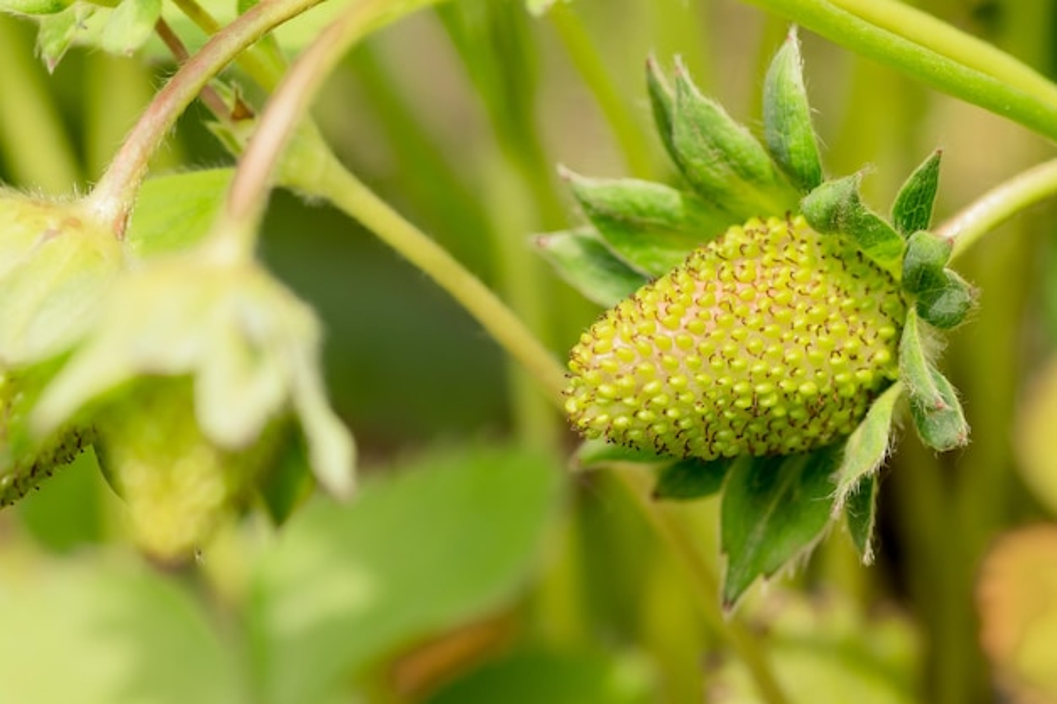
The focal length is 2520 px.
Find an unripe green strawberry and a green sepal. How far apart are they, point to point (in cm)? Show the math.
Unripe green strawberry: pixel (742, 348), depth ≈ 14.2 cm
Green sepal: pixel (791, 119), depth ≈ 14.3 cm
Difference across the image ≈ 1.3 cm
Depth difference = 14.3 − 14.2 = 0.1 cm
Straight-line distance = √(difference across the image² + depth difference²) = √(1.3² + 0.1²) = 1.3 cm
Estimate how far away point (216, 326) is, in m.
0.119
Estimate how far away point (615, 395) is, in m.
0.139
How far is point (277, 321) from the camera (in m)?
0.119
